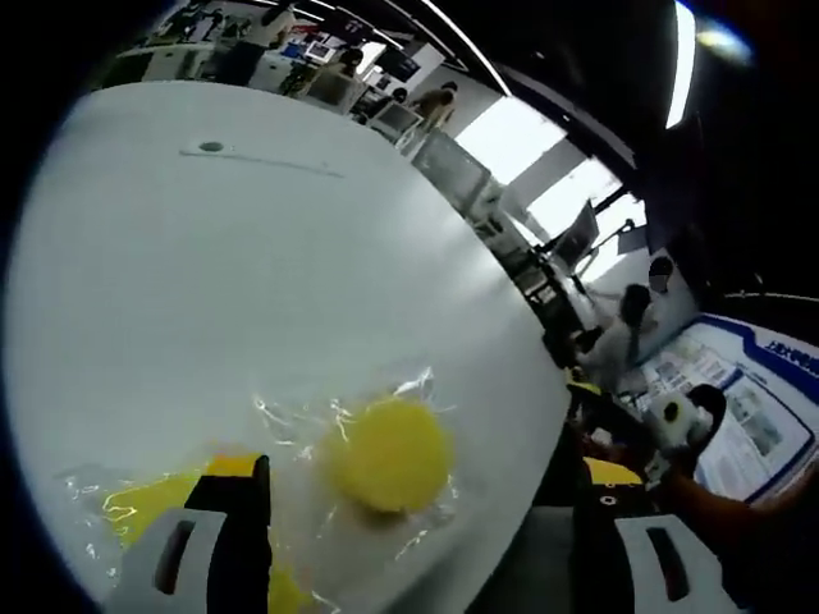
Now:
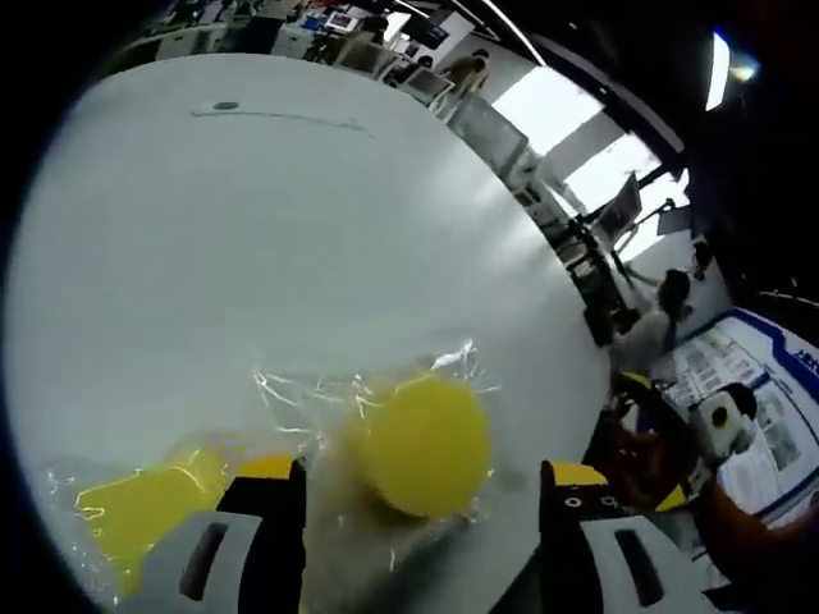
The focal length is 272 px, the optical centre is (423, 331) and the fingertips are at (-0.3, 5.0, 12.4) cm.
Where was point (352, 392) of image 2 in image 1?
[333, 413]
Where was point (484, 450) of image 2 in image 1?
[444, 461]
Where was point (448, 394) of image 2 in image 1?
[410, 414]
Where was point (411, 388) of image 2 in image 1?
[379, 409]
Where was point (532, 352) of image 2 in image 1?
[490, 376]
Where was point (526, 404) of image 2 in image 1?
[484, 422]
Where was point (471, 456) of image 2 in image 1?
[432, 465]
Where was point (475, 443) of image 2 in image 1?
[435, 455]
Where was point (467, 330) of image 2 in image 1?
[430, 357]
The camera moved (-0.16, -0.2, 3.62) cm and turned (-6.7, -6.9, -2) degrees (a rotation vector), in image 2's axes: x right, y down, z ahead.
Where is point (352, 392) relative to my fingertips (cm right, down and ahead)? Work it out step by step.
Match in image 1: (333, 413)
Lens distortion: too large to triangulate
Estimated depth ~ 15.1 cm
Right of the camera ~ -4.1 cm
Down from the camera ~ 3.5 cm
From the fingertips = (right, down, depth) - fingertips = (-4.1, 3.5, 15.1) - (-0.3, 5.0, 12.4) = (-3.8, -1.5, 2.7) cm
Between the fingers? no
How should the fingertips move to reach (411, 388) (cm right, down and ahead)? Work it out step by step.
Match in image 1: (379, 409)
Lens distortion: too large to triangulate
Estimated depth ~ 12.7 cm
Right of the camera = (x - centre x) * depth / focal length = (411 - 423) * 12.7 / 272 = -0.6 cm
Down from the camera = (y - centre y) * depth / focal length = (388 - 331) * 12.7 / 272 = 2.7 cm
From the fingertips = (right, down, depth) - fingertips = (-0.6, 2.7, 12.7) - (-0.3, 5.0, 12.4) = (-0.3, -2.3, 0.3) cm
Between the fingers? no
